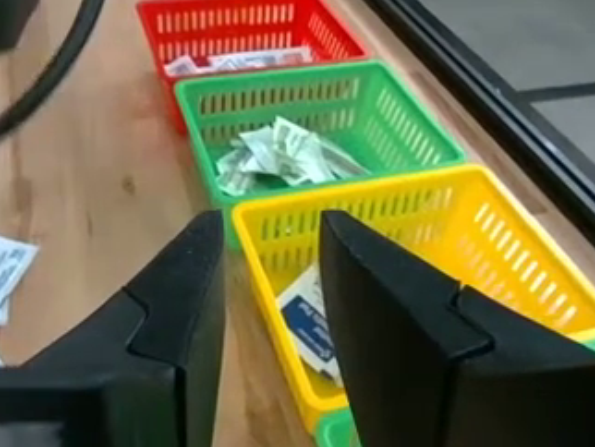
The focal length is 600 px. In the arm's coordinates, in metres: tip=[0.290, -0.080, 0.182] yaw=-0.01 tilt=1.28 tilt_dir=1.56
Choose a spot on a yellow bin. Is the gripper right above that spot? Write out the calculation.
Yellow bin: pixel (446, 211)
Where the gripper would land: below the picture
Gap right in the picture ≈ 0.122 m
Gap up in the picture ≈ 0.182 m
Picture right, in the arm's axes = (cos(yaw), sin(yaw)) = (cos(-0.01), sin(-0.01)) = (1.000, -0.010)
Picture up, in the arm's axes = (-sin(yaw), cos(yaw)) = (0.010, 1.000)
Move = gap right * picture right + gap up * picture up = 0.122 * (1.000, -0.010) + 0.182 * (0.010, 1.000) = (0.124, 0.181) m
Target = tip + move = (0.290, -0.080) + (0.124, 0.181) = (0.414, 0.101) m
Length of the move = sqrt(0.124^2 + 0.181^2) = 0.219 m
Lined up (within 0.02 m)? 0.219 >= 0.02, so no
